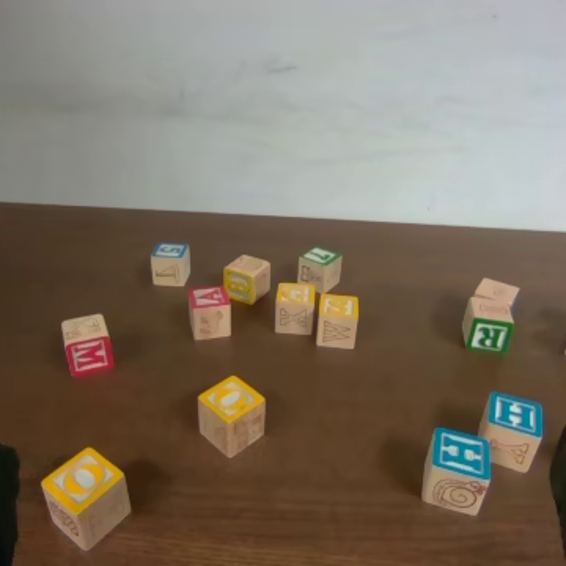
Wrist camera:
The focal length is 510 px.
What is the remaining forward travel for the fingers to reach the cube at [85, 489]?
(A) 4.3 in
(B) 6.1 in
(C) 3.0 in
(A) 4.3 in

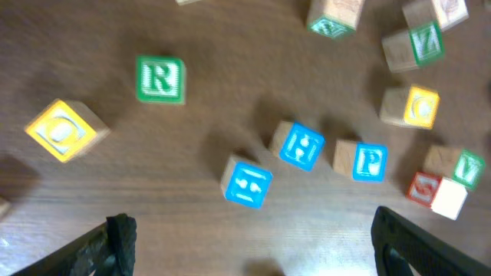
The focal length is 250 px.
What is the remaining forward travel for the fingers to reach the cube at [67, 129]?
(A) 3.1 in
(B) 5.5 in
(A) 3.1 in

